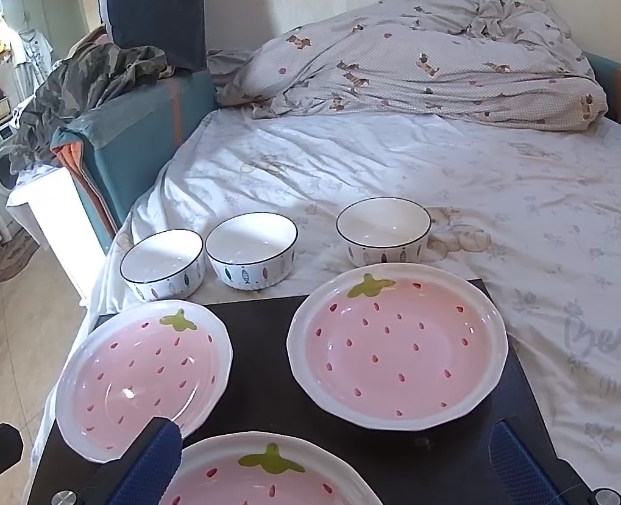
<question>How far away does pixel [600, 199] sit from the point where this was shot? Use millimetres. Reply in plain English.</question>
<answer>From where the picture was taken, pixel [600, 199] is about 519mm away.</answer>
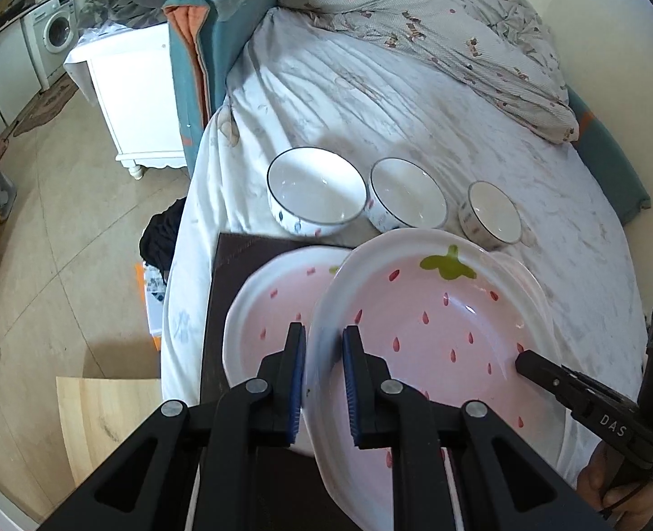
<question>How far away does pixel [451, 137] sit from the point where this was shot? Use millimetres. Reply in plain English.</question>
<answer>From where the picture was taken, pixel [451, 137] is about 500mm away.</answer>
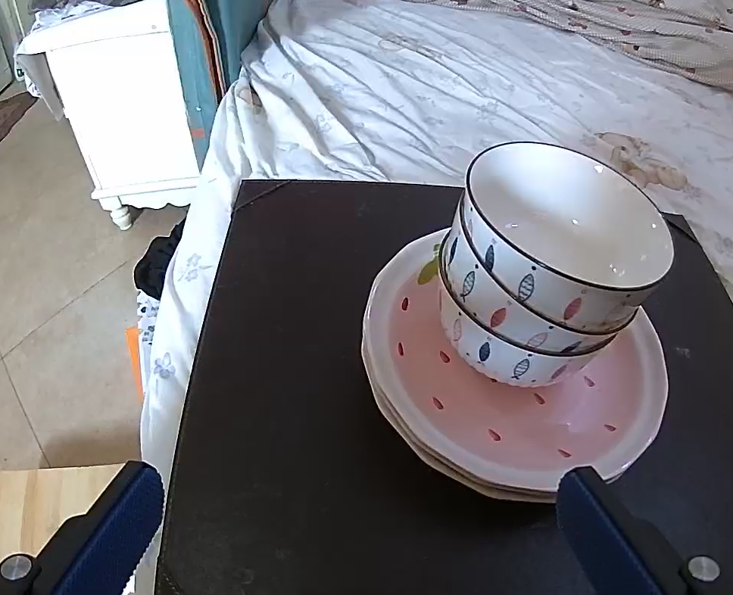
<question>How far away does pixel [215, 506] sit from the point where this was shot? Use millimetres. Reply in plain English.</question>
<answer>From where the picture was taken, pixel [215, 506] is about 236mm away.</answer>
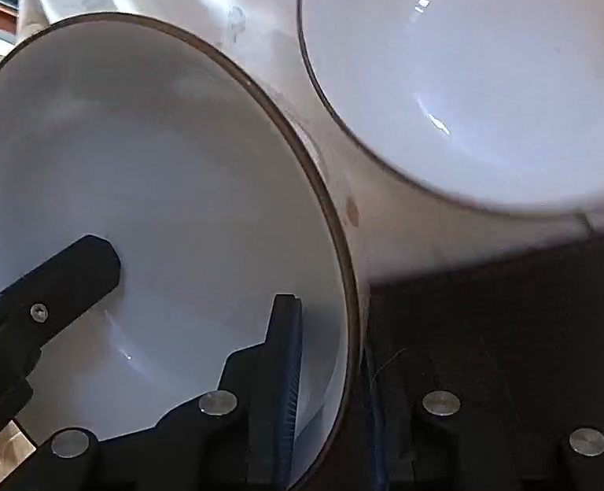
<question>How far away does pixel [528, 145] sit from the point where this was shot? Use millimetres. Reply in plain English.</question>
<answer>From where the picture was taken, pixel [528, 145] is about 139mm away.</answer>
